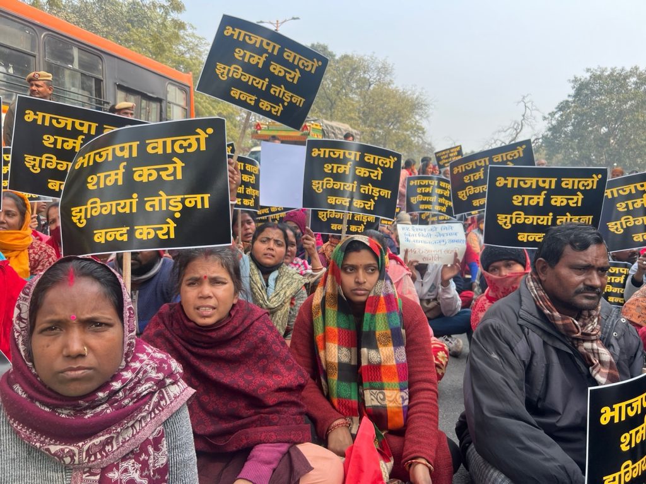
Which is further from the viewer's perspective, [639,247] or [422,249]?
[422,249]

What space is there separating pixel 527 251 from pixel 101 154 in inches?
120

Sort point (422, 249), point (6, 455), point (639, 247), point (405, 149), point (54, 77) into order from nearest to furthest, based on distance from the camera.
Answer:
1. point (6, 455)
2. point (639, 247)
3. point (422, 249)
4. point (54, 77)
5. point (405, 149)

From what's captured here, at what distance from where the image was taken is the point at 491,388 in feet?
7.75

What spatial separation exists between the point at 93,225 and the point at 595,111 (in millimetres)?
49716

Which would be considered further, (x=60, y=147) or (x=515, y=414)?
(x=60, y=147)

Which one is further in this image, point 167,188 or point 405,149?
point 405,149

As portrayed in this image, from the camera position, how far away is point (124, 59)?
30.5 feet

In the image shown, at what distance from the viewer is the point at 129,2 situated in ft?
77.3

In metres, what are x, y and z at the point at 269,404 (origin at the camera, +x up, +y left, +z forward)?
(-0.67, 0.22, 2.29)

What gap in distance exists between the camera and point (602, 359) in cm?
241

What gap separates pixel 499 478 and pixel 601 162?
46669 millimetres

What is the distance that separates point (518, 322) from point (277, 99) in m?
2.71

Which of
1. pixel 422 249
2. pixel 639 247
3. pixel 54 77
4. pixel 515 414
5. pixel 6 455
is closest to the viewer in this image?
pixel 6 455

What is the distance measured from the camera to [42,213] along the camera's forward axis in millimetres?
6379

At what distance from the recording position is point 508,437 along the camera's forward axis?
2283mm

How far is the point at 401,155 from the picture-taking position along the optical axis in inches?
207

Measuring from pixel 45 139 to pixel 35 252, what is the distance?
80cm

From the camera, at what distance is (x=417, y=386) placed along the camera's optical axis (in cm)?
270

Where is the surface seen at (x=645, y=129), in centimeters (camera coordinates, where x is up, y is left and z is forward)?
(826, -2367, 4081)

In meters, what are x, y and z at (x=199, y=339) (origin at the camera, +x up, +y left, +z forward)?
(-0.41, 0.51, 2.32)

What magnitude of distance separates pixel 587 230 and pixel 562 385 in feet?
2.29

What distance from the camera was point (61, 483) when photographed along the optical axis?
1.54 meters
